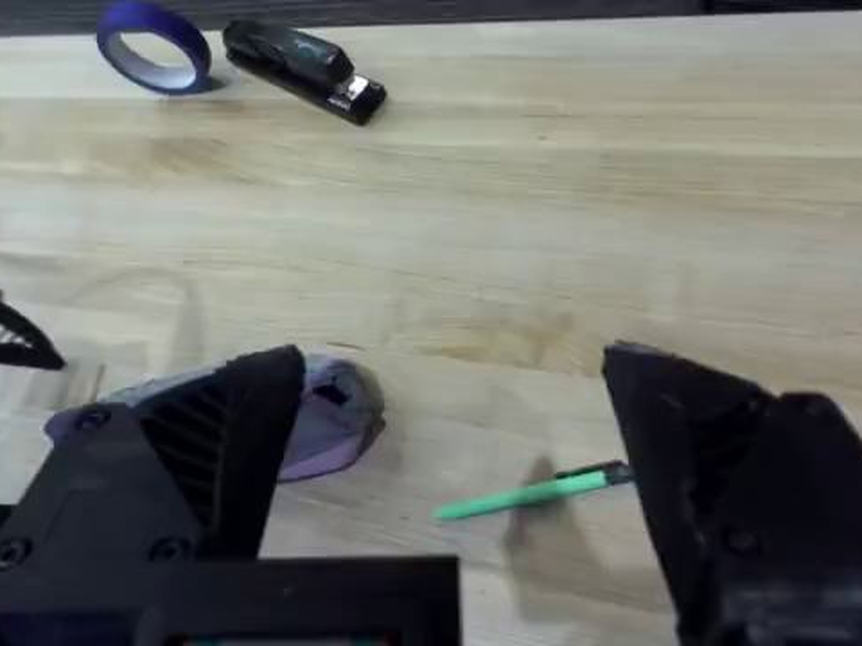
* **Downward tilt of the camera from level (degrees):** 63
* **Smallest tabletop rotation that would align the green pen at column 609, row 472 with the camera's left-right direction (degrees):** 10
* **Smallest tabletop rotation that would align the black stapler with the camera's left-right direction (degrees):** 34
